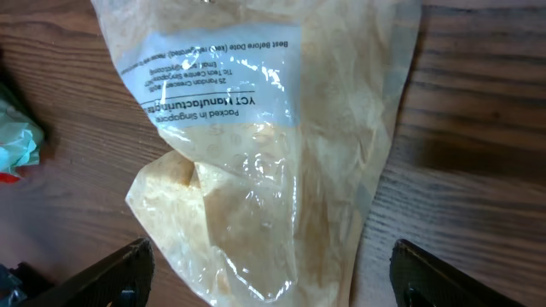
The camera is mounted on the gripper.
gripper aim correction toward the bag at (264, 79): left: 2 mm / up: 56 mm
the bag at (264, 79) distance from viewpoint: 88 mm
